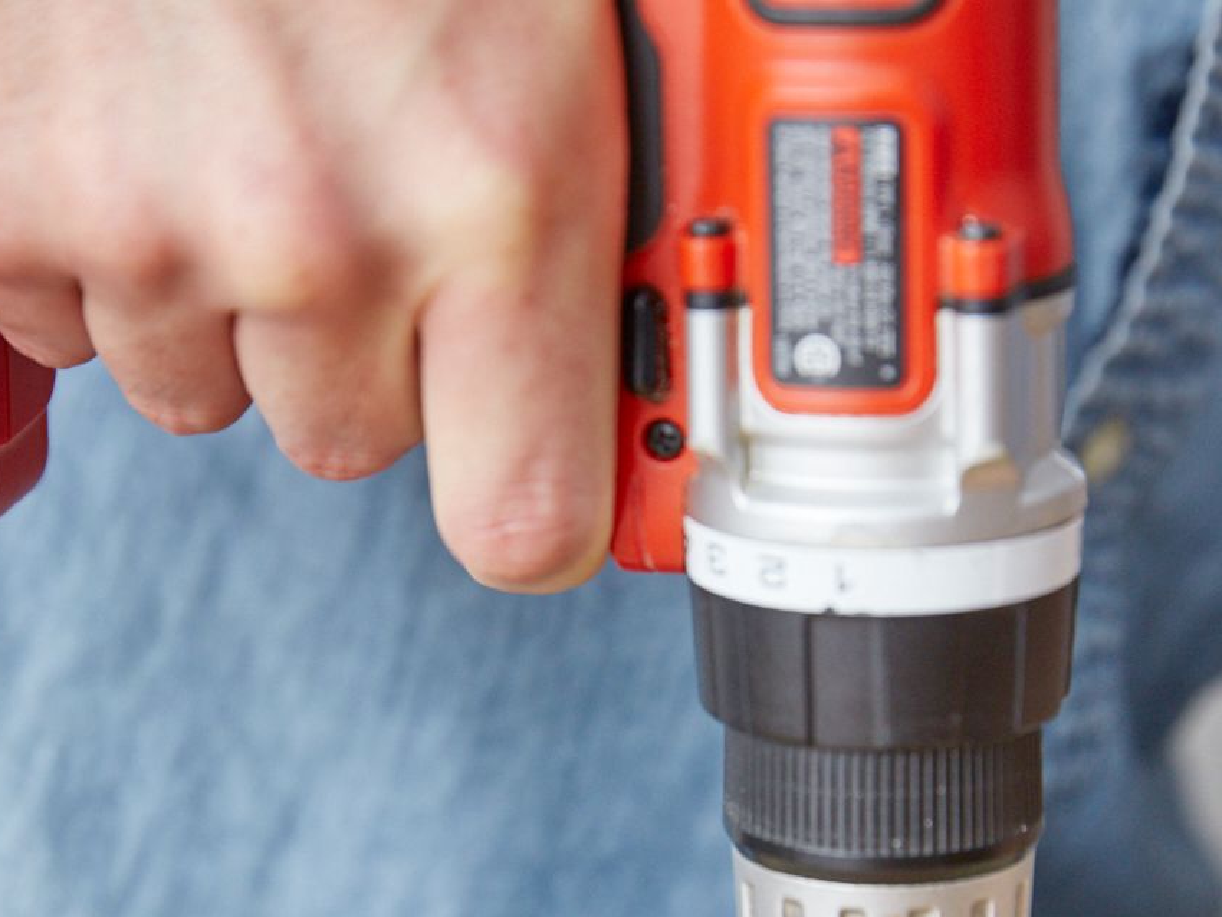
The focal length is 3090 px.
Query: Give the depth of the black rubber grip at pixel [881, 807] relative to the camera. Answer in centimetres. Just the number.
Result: 37.8
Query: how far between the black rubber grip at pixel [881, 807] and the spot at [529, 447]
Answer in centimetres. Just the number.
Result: 6.3
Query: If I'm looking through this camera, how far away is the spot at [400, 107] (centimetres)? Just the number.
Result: 37.1
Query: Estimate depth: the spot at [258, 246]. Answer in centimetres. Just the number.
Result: 37.4
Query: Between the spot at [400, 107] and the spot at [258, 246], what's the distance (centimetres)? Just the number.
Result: 2.4
